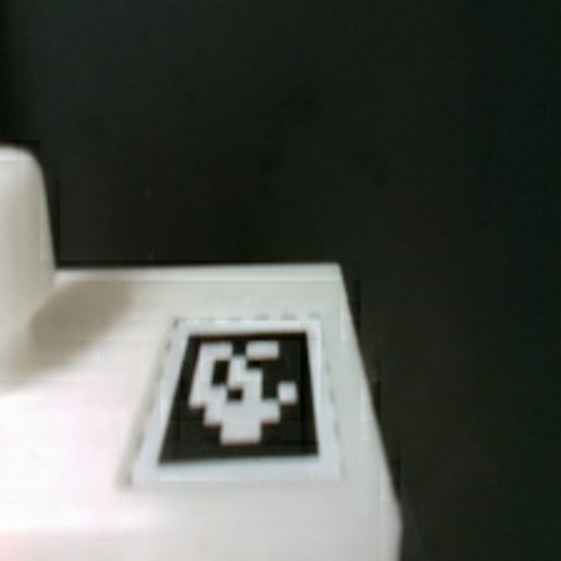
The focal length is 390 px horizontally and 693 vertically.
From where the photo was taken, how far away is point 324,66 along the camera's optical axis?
12.1cm

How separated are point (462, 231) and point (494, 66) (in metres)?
0.030

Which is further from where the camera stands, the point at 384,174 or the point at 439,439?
the point at 439,439

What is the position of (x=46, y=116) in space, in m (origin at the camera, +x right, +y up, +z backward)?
(-0.074, 0.028, -0.123)

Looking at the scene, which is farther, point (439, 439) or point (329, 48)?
point (439, 439)

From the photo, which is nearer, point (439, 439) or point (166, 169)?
point (166, 169)

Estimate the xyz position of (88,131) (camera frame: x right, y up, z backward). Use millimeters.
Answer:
(-61, 25, -124)

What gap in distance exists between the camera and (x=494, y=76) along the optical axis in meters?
0.122

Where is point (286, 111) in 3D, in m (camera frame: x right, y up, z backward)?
(0.001, 0.029, -0.124)

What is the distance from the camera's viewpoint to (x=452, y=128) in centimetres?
12.6

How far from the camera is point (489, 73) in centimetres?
12.2

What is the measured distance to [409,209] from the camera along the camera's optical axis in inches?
5.15

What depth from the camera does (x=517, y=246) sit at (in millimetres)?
134

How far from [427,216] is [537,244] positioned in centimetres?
3.9

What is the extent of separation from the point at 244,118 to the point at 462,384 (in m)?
0.095

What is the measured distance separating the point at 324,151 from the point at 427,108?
3.3 centimetres

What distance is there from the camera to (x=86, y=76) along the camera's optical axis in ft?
0.396

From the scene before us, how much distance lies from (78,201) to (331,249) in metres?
0.083

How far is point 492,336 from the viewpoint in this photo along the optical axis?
14.1 cm

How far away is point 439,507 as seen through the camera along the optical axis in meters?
0.156

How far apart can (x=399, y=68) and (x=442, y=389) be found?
0.068 metres
